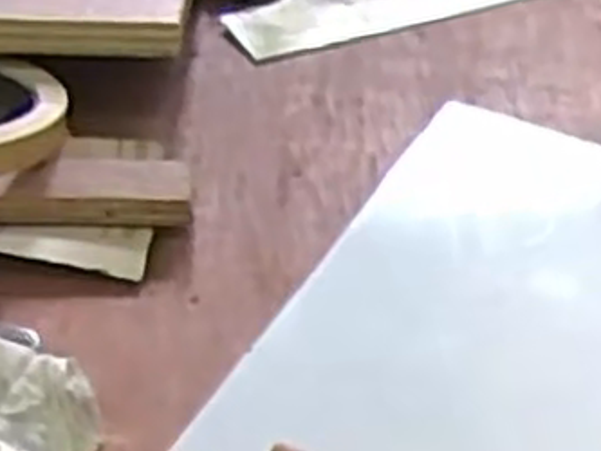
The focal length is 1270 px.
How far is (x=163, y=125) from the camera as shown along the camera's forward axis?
2.732 feet

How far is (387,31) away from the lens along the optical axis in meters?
0.955

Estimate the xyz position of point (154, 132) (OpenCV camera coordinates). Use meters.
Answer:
(-0.095, -0.061, 0.823)

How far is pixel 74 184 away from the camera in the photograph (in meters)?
0.735

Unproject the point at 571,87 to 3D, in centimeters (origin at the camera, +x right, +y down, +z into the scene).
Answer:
(19.0, -9.7, 90.4)

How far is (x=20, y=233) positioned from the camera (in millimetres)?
710

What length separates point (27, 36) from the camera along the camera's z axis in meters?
0.814

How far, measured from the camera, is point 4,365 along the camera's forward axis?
1.978 ft

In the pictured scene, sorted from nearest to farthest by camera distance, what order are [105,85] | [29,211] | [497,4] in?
[29,211] → [105,85] → [497,4]

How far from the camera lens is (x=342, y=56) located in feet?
2.989

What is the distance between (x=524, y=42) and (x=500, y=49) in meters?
0.030

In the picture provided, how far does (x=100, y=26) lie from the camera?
812mm

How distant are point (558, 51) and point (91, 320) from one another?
44.7cm

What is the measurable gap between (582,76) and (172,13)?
0.299 meters

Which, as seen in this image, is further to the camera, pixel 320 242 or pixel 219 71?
pixel 219 71

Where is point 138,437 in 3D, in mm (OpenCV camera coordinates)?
(-79, 104, 615)

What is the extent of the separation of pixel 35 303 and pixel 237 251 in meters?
0.117

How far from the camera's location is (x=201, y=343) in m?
0.677

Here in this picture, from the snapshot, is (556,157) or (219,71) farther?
(219,71)

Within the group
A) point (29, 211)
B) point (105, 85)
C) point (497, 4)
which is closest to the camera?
point (29, 211)

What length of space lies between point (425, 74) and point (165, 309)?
0.304 m

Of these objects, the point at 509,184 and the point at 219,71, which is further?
the point at 219,71

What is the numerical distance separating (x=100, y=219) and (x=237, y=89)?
190 millimetres
